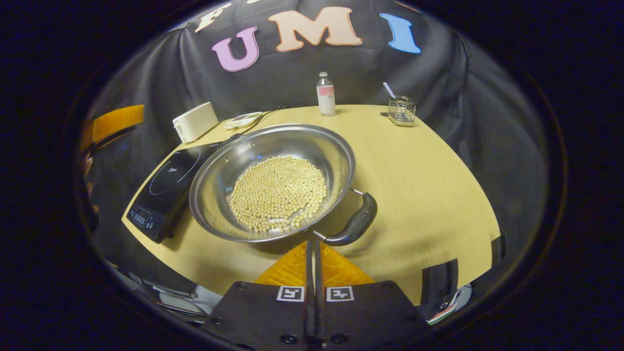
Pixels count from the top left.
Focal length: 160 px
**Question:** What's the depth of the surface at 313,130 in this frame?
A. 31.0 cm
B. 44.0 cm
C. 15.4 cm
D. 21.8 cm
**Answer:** A

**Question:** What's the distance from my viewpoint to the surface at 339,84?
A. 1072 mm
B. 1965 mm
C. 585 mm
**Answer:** C

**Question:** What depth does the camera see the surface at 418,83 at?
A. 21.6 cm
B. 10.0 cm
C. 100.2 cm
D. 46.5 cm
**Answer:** D

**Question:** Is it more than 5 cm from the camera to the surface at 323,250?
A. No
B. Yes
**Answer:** B

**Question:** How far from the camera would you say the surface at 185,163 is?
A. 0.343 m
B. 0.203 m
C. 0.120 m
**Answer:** A

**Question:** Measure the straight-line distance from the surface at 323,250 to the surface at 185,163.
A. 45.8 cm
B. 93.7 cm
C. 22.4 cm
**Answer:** A

